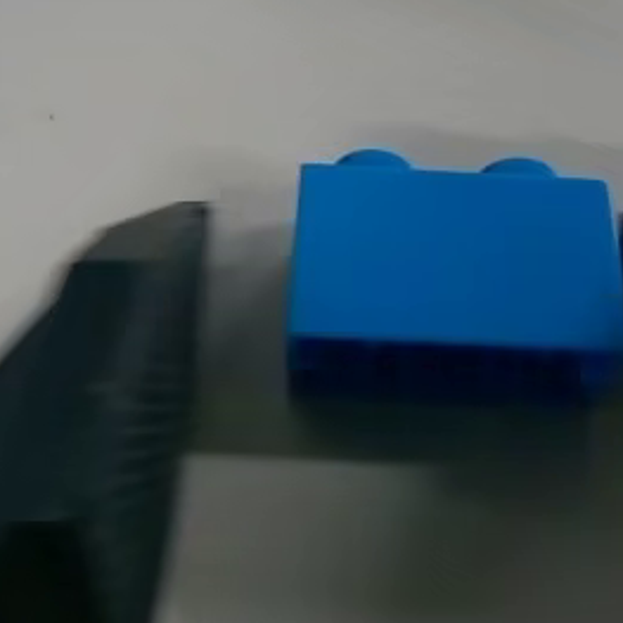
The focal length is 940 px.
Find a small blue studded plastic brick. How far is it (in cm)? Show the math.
Pixel: (460, 278)
Opposite edges: (453, 402), (468, 171)
Size in the image = sqrt((468 - 453)^2 + (402 - 171)^2) = 231 px
Physical size: about 2.3 cm
Distance from the camera = focal length * physical size / size in the image = 940 * 2.3 / 231 = 9.4 cm
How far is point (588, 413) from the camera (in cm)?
9.4
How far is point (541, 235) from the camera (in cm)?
9.1
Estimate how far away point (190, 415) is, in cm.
9.0
